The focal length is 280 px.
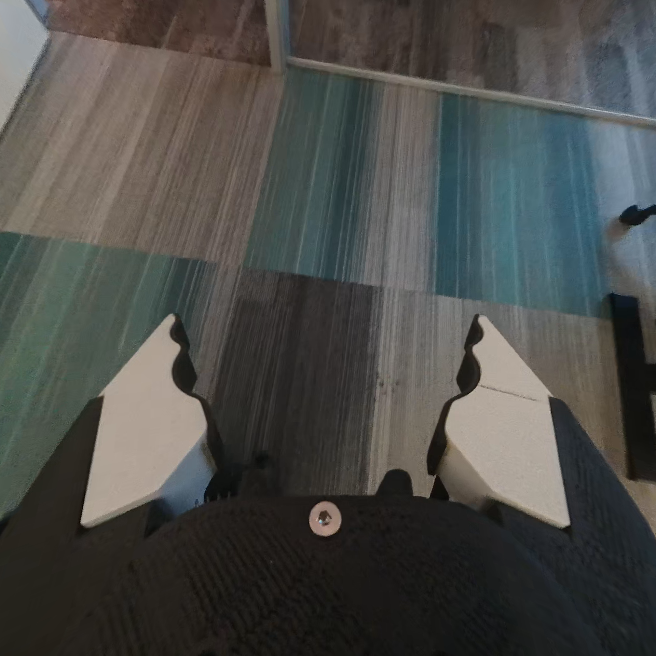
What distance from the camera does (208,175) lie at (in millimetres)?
958

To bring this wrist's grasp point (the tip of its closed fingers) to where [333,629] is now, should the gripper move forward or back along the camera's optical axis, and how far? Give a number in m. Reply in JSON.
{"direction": "back", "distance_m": 0.115}

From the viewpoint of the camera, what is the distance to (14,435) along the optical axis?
28.58 inches

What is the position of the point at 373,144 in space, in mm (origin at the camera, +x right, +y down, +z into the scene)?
(170, -691, 1034)

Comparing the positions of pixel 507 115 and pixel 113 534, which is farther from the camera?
pixel 507 115

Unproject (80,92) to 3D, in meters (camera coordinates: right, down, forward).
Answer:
(-0.909, -0.864, 1.011)

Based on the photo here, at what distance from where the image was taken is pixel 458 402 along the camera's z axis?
0.257ft

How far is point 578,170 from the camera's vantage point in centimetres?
105.5

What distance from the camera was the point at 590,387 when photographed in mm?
851

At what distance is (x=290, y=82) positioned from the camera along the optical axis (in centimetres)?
108.4

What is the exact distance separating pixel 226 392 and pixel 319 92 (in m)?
1.178

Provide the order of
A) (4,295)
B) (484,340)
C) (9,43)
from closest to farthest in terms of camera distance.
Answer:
(484,340)
(4,295)
(9,43)

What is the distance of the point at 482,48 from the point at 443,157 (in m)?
0.638

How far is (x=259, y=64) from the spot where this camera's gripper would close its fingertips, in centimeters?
142.8

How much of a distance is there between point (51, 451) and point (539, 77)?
217.6 centimetres

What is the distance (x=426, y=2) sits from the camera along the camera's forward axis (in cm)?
124.6

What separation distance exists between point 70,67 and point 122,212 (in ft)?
2.250

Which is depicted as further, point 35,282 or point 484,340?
point 35,282

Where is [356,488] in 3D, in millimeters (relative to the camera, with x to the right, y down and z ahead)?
(78, 435, 746)

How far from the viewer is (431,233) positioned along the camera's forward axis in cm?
95.3

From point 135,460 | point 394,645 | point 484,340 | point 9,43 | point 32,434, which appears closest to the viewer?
point 394,645

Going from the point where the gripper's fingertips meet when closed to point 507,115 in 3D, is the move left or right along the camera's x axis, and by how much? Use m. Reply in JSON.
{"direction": "right", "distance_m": 0.719}

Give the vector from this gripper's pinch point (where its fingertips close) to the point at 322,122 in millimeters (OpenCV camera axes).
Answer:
(-20, -768, 892)

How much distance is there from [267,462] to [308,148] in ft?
3.493

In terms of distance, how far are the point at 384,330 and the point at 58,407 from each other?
938mm

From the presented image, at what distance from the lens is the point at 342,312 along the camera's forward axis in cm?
86.5
